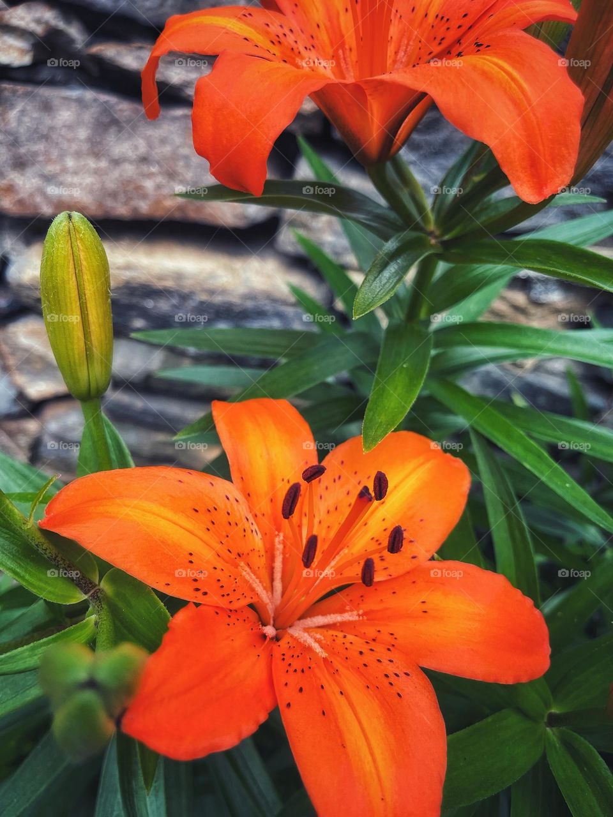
Prompt: Tell me if the green lily bud seen at (78, 304) would slide into a 40 mm opening without touching the sides. Return a boolean.
Response: True

Prompt: Edge to edge, how wide is the green stem seen at (414, 192) (millimetres)? Roughly is fine. Just the number.
Response: 6

Prompt: Tell me how wide the lily petal seen at (451, 622) is. (Unit: millimetres) Roughly is fine. Just the number.
Response: 35

Prompt: Give me the width of the orange petal with dark spot seen at (166, 531), please. (Unit: millimetres) Roughly is fine. Just the number.
Response: 36

Prompt: Tell me which of the green lily bud seen at (78, 304) and the narrow lance-shaped leaf seen at (311, 203) is more distant from the lens.
Response: narrow lance-shaped leaf

Prompt: what is distance of the lily petal seen at (451, 622) to the camera
(Unit: millimetres) Roughly is fine. Just the number.
Response: 311

Prompt: how long the green lily bud seen at (78, 304) in real life
(Unit: millimetres) Roughly is fine. Just the number.
Response: 59

